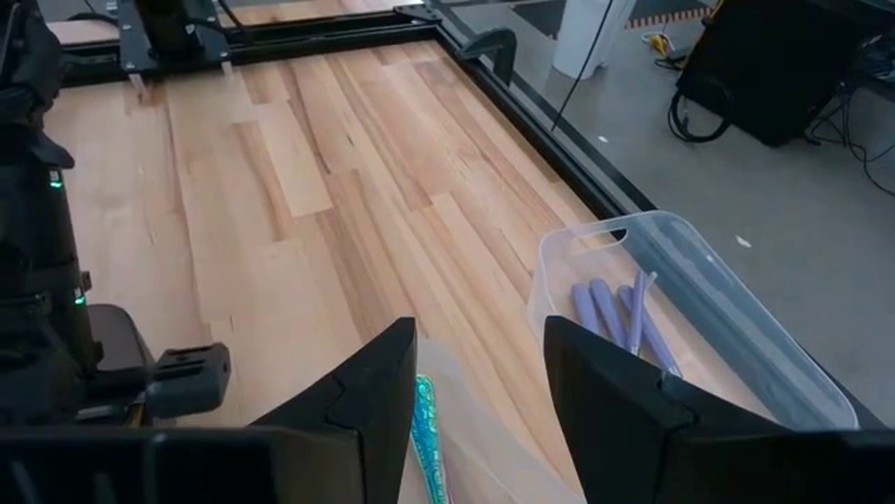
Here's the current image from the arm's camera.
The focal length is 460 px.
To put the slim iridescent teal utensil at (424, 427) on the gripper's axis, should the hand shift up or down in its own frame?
down
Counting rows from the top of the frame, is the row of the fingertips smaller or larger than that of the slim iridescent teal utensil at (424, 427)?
smaller
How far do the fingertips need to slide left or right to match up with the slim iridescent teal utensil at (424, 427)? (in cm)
2.3 cm to the left
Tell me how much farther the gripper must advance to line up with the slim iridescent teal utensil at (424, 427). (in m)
0.131 m
